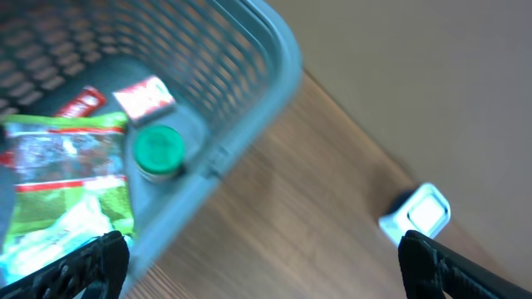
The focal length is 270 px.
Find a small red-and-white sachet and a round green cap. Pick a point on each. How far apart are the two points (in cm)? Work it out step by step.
Small red-and-white sachet: at (145, 98), depth ≈ 43.6 cm
Round green cap: at (159, 151), depth ≈ 35.9 cm
Offset across the image ≈ 10.1 cm
Depth offset = 43.6 - 35.9 = 7.7 cm
Distance = √(offset across the image² + depth offset²) = √(10.1² + 7.7²) = 12.7 cm
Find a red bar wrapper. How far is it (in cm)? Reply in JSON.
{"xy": [81, 105], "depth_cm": 40.5}
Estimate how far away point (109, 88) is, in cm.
43.6
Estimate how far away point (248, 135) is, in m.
0.218
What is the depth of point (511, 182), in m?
0.520
